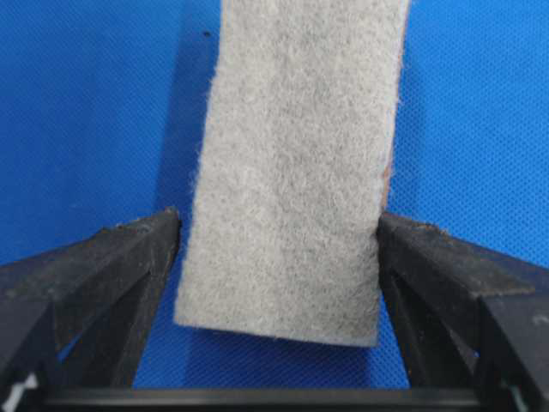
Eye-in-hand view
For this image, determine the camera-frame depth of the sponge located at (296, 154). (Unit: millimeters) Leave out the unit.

142

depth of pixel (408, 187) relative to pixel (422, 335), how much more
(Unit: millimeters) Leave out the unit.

46

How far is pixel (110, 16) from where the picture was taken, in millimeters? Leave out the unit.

200

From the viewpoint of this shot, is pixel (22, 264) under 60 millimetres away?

no

